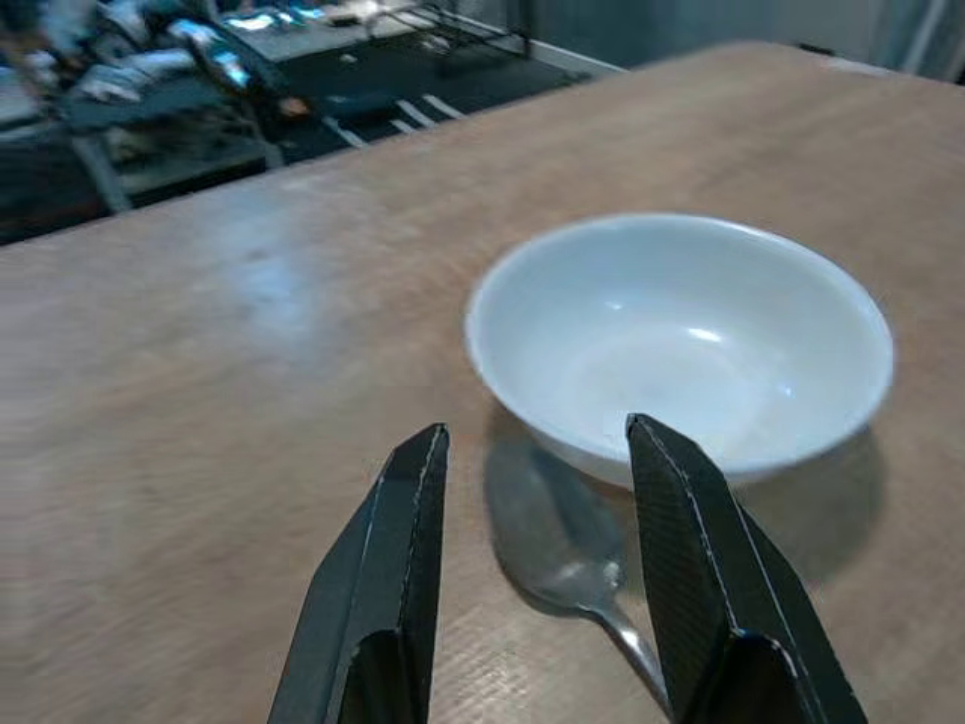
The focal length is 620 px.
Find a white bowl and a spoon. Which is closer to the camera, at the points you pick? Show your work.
White bowl: pixel (715, 328), depth ~ 26.9 cm
Spoon: pixel (558, 542), depth ~ 19.9 cm
Depths: 19.9 < 26.9
Answer: spoon
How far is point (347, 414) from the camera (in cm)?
27.1
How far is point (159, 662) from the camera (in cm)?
19.3
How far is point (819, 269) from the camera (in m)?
0.242
